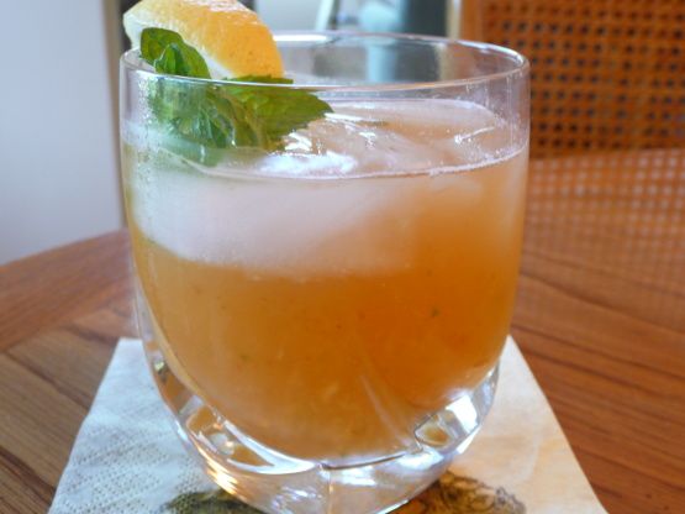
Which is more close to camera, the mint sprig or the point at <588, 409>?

The mint sprig, by the look of it.

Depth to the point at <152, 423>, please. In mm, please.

Around 306 mm.

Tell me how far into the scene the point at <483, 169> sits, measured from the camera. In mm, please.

It's roughly 255 mm from the lens.

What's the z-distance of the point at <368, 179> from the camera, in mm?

Roughly 241 mm from the viewpoint.

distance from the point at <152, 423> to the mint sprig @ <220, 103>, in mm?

My estimate is 100 mm.

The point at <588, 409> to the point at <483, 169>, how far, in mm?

Best guess: 86 mm.

